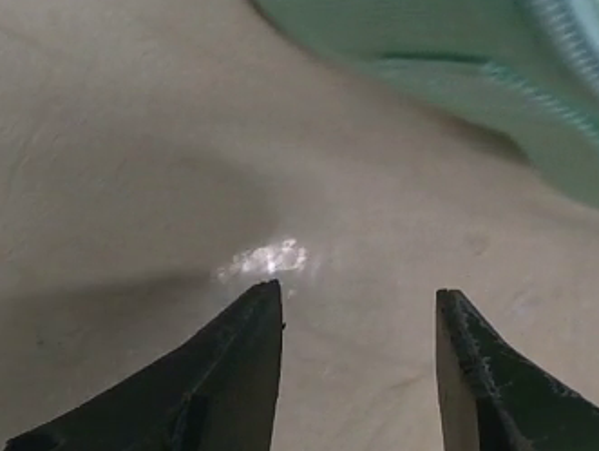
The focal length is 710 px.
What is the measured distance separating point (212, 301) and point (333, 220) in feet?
0.119

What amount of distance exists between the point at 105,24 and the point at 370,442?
0.434ft

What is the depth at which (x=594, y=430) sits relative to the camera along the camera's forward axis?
0.073 m

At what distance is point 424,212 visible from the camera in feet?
0.641

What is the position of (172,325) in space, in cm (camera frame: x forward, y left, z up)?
(16.8, 2.8, -2.2)

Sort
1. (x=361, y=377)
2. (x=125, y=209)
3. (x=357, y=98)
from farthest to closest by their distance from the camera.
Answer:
(x=361, y=377) → (x=357, y=98) → (x=125, y=209)

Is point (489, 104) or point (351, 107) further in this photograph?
point (351, 107)

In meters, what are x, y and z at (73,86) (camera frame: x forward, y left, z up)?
(0.146, 0.045, 0.028)

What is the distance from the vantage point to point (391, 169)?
0.187m

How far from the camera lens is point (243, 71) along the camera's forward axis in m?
0.162

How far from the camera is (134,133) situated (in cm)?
15.4

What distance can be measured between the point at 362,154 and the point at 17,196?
0.081m

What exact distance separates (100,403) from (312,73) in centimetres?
10.2

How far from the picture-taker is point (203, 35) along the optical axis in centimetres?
15.6

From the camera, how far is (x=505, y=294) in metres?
0.218

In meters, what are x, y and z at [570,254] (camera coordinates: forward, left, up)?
(0.229, -0.092, -0.010)

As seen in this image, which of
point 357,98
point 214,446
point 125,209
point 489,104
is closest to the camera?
point 214,446

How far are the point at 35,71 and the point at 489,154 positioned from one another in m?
0.122

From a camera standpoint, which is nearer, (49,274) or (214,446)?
(214,446)

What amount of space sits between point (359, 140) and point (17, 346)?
3.54 inches

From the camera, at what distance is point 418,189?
0.193m

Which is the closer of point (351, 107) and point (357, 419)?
point (351, 107)

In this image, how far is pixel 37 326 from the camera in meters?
0.154
